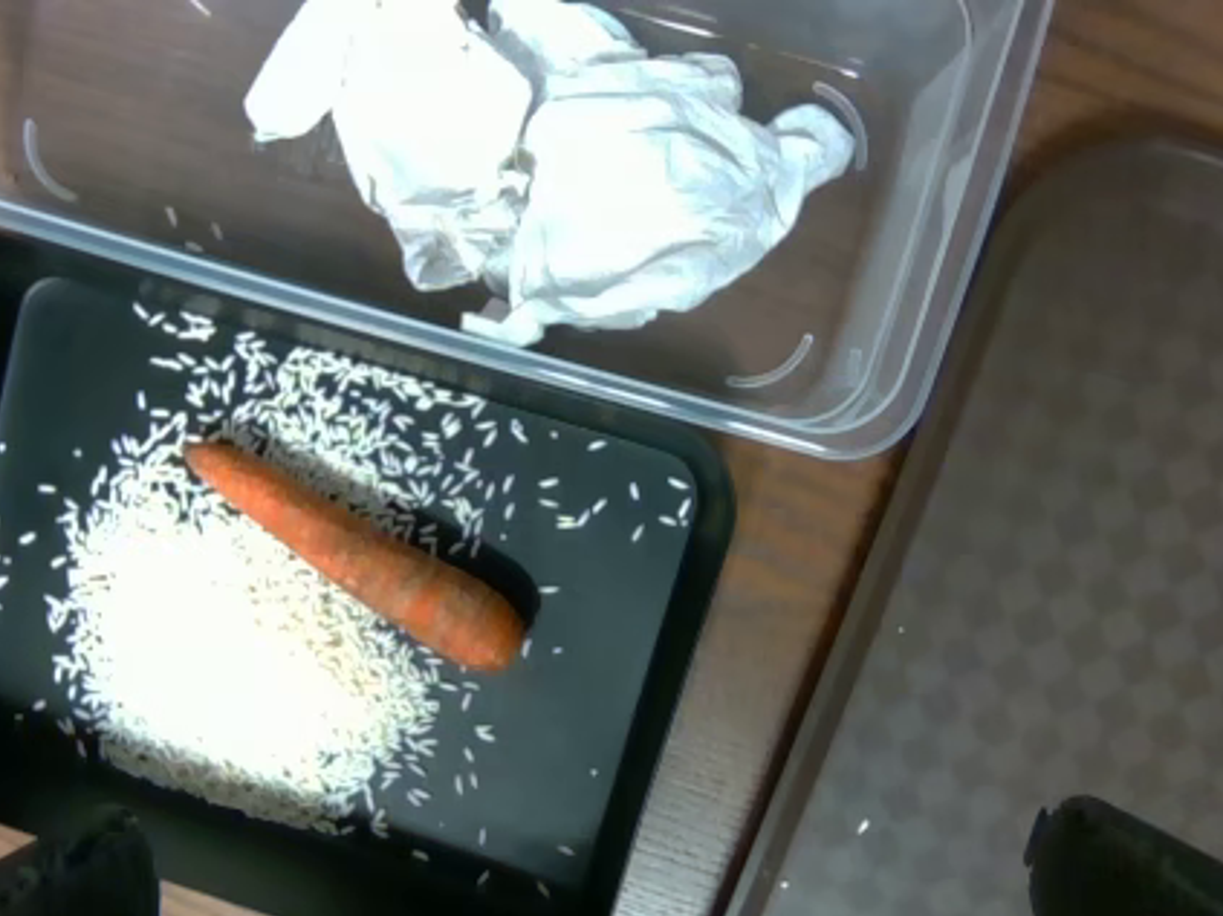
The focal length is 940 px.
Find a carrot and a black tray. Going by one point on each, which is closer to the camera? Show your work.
Carrot: pixel (420, 593), depth ≈ 30.1 cm
Black tray: pixel (21, 345), depth ≈ 33.3 cm
Depths: 30.1 < 33.3
Answer: carrot
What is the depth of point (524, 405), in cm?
31.7
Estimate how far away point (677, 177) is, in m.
0.278
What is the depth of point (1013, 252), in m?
0.300
